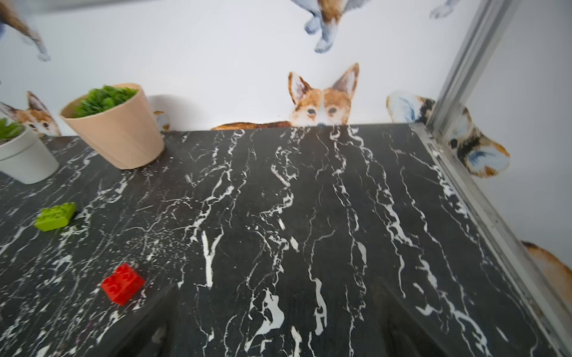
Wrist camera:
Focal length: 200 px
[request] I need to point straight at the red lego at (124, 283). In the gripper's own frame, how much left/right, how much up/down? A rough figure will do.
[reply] 0.19 meters to the left, then 0.13 meters down.
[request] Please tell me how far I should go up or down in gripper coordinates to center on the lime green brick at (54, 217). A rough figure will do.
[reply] 0.11 meters down.
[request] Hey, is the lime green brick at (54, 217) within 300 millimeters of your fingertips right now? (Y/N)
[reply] N.
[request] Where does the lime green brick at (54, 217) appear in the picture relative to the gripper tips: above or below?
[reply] Above.
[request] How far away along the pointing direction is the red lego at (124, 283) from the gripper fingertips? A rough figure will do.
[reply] 0.10 meters.
